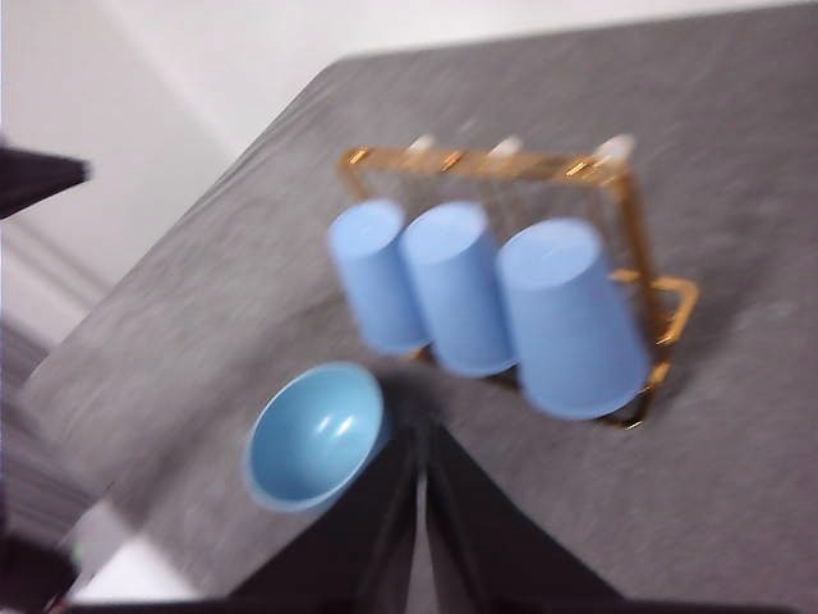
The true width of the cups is 72 millimeters.
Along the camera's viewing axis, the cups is 324 millimeters out.
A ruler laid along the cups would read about 123 millimeters.
